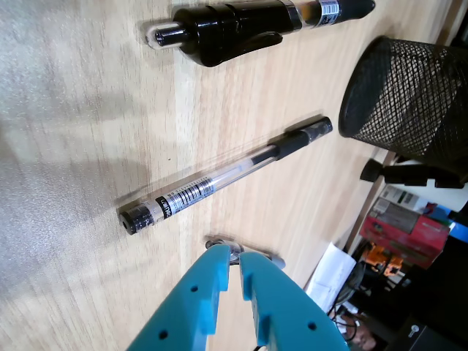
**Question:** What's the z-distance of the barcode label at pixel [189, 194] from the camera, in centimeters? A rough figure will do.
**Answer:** about 16 centimeters

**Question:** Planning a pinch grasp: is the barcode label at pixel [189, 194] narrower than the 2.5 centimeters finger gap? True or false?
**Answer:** true

